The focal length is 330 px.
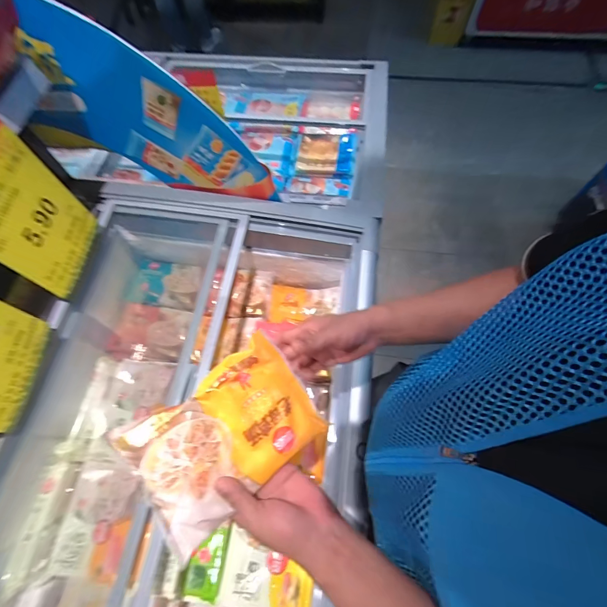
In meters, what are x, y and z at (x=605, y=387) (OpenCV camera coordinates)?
(0.192, 0.054, 0.208)

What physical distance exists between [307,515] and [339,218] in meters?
0.679

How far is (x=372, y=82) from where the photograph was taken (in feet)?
4.385

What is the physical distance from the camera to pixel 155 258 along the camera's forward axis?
103.8cm

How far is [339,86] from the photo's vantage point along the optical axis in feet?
4.322

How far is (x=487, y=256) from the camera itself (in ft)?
5.832

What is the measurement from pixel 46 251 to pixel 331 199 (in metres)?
0.657

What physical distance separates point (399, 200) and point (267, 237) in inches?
51.85

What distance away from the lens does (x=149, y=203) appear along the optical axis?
2.768 feet

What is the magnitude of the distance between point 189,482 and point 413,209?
1.934 metres

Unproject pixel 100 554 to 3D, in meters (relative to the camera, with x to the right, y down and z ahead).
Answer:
(-0.457, 0.564, 0.737)

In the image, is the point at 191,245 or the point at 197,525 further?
the point at 191,245

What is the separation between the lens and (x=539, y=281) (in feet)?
0.955

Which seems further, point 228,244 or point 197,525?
point 228,244

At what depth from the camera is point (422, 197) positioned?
1.980 m

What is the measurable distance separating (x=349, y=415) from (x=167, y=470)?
0.392 m

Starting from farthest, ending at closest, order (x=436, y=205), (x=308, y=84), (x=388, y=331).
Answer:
(x=436, y=205) > (x=308, y=84) > (x=388, y=331)

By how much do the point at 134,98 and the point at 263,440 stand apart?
27.71 inches

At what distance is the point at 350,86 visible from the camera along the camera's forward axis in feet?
4.360

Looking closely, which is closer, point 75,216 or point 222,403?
point 222,403

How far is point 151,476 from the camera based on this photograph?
13.50 inches

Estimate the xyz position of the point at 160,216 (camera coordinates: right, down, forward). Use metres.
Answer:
(-0.371, -0.225, 0.850)

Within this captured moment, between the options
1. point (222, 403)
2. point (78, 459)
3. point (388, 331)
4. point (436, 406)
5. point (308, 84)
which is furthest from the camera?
point (308, 84)
